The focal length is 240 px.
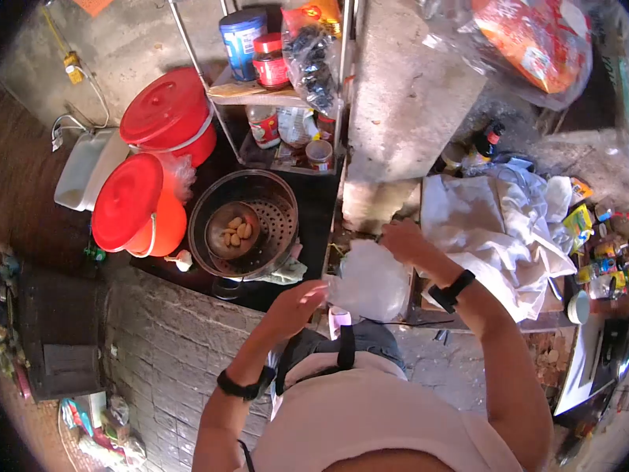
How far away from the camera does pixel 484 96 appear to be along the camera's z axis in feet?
1.36

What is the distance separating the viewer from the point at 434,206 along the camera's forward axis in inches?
25.54

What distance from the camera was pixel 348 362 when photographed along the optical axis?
39.6 centimetres

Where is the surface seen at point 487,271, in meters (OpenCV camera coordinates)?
(0.451, 0.096, 0.512)

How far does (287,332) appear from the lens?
0.37 meters

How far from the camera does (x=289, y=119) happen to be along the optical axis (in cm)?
60.8

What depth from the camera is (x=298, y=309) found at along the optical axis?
38.3 centimetres

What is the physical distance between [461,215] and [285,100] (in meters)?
0.57

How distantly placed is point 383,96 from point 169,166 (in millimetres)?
528

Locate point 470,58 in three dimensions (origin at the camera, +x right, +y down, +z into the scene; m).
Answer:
(0.153, -0.180, 0.156)

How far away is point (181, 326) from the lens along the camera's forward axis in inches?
48.67

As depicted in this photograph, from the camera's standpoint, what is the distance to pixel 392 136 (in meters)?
0.54

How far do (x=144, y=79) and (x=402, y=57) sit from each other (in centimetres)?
80.9

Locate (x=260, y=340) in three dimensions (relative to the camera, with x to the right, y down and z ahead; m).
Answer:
(-0.084, 0.159, 0.340)

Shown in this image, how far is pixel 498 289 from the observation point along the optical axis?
50.4 cm

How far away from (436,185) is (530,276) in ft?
1.39
